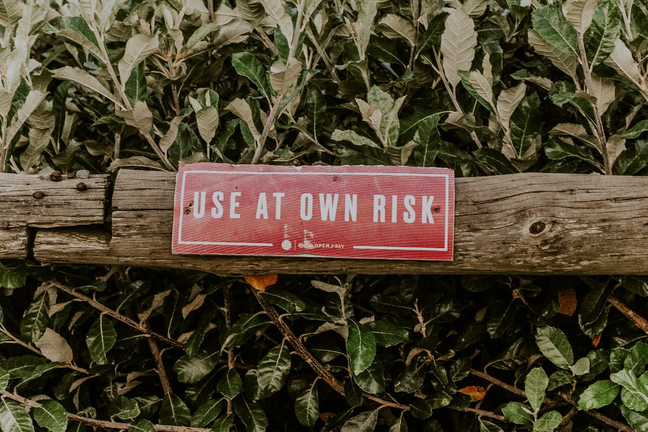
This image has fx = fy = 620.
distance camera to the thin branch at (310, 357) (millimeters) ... 883
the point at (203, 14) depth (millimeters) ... 908
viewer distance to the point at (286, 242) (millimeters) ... 684
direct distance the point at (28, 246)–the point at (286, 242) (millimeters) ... 299
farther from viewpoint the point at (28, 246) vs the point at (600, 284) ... point at (600, 284)
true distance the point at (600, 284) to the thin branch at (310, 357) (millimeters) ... 409
